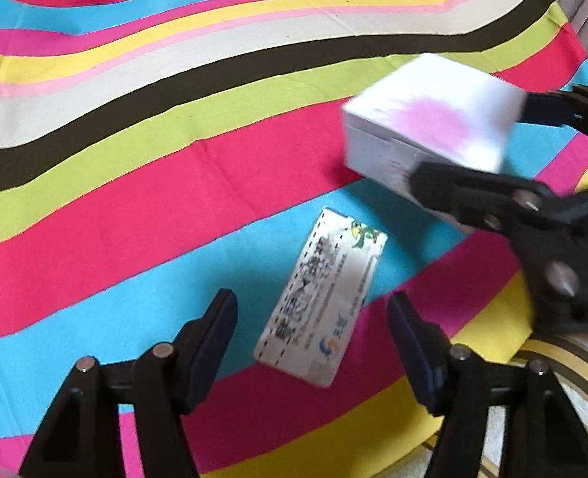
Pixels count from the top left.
### What's the camera depth reading for point (x=461, y=300), in millimetres? Answer in JSON.
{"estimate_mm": 138}

### Is it the case that point (x=359, y=38) is closer to the camera than point (x=138, y=164)? Answer in JSON.
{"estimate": false}

### If I'm looking through this camera, how far away is point (x=299, y=167), in millimetres? Answer in JSON.
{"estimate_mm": 160}

### How far away does point (x=286, y=176) sit from the point where this was shot, in millimetres? Answer in JSON.
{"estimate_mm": 157}

### Is point (x=252, y=219) more distant from the camera than 91 millimeters? Answer in JSON.
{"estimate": true}

### What's the depth to point (x=274, y=266), in millimetres? Answer in JSON.
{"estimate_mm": 138}

### Tell me how far it is between point (x=359, y=38) and point (x=461, y=300). Answer in millimetres. Answer in JSON.
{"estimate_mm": 248}

